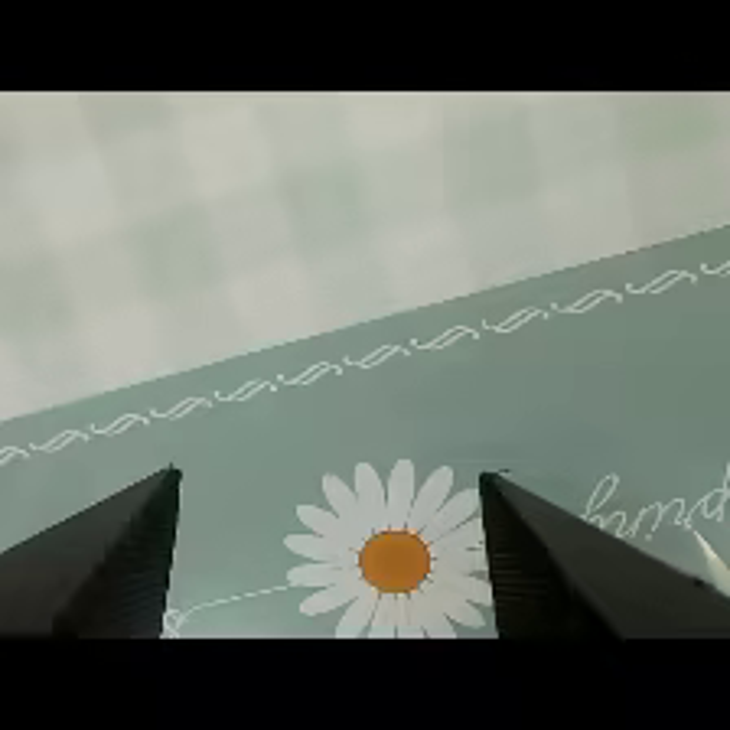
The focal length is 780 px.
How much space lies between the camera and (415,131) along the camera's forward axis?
361 mm

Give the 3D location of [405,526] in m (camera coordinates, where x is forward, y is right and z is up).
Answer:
(0.417, 0.035, -0.079)

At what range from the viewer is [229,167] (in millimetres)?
371

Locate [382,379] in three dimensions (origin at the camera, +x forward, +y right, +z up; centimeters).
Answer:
(39.6, 2.2, -0.1)

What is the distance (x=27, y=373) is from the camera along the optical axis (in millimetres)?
408

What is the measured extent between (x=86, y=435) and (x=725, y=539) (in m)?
0.339

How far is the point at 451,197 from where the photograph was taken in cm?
36.8

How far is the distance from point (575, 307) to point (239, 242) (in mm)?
166

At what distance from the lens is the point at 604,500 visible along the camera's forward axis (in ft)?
1.330

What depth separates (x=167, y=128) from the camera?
14.47 inches

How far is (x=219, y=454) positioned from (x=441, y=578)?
0.449ft

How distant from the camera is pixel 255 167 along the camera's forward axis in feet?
1.214

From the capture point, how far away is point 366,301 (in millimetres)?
386

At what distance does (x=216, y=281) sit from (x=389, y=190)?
0.095 metres

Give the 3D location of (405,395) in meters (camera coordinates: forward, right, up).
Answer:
(0.398, 0.033, -0.009)

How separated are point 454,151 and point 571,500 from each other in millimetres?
187

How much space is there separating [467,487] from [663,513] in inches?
4.00

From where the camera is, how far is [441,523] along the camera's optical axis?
1.362 ft
